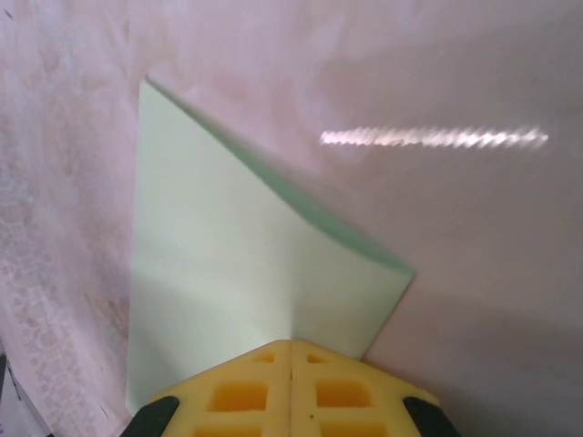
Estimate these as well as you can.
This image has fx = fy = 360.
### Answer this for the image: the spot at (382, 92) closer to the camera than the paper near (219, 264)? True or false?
true

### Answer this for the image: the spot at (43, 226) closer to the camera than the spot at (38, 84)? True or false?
false

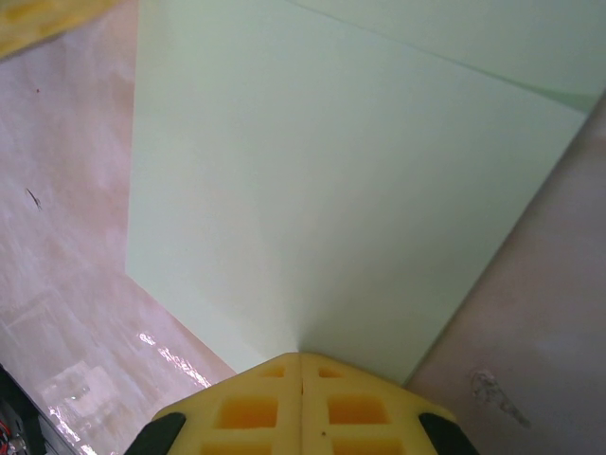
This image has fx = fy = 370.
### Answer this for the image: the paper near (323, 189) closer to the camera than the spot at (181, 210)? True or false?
true

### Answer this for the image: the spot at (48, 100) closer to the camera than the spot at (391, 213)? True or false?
false

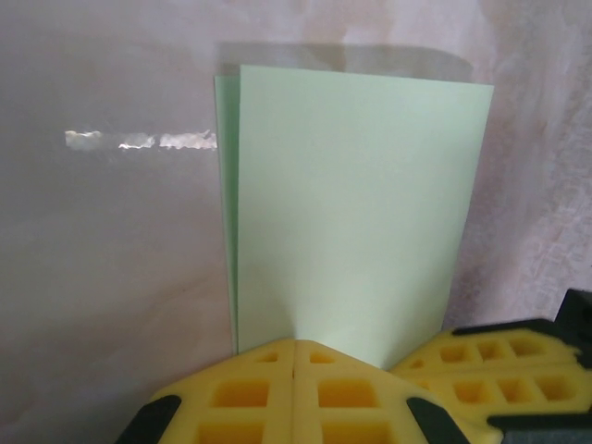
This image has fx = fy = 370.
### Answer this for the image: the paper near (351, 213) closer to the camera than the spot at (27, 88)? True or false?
false

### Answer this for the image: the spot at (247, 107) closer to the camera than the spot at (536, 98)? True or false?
true

